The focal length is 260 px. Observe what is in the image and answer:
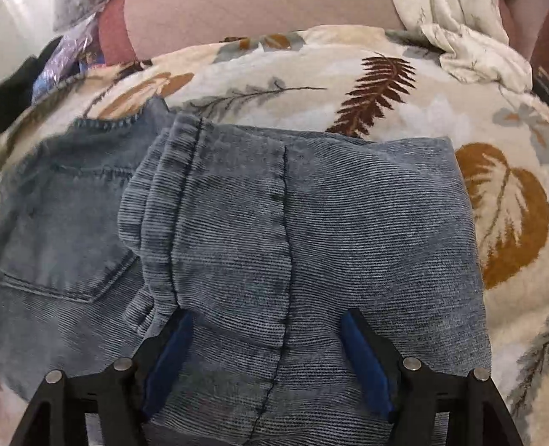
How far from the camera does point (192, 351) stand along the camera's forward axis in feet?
0.317

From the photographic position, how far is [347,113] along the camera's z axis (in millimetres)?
193

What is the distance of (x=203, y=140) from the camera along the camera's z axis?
4.80 inches

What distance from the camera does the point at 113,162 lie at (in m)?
0.167

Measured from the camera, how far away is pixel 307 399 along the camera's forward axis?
0.281ft

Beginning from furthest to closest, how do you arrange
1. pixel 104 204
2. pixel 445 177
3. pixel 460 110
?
pixel 460 110
pixel 104 204
pixel 445 177

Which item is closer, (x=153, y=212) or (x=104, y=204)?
(x=153, y=212)

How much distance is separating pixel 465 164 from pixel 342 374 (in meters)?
0.172

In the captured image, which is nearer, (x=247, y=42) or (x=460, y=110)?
(x=460, y=110)

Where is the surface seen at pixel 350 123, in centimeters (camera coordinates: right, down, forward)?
(5.9, -7.8, 18.6)

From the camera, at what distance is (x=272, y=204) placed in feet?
0.398

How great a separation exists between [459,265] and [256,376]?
0.105 meters

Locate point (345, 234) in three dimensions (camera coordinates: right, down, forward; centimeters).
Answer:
(3.2, 0.5, 11.6)

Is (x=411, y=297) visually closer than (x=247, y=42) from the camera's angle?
Yes

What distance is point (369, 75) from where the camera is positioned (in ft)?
0.735

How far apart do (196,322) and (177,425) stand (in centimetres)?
4.8

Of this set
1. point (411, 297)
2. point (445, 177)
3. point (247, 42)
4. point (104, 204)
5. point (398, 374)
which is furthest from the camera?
point (247, 42)

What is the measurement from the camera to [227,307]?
10.1 cm

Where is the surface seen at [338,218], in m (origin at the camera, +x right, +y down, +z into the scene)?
(0.030, -0.002, 0.119)

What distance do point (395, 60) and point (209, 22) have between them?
27.1 centimetres

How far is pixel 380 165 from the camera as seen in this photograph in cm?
12.4

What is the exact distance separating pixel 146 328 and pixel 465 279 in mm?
157

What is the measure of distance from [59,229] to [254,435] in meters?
0.182
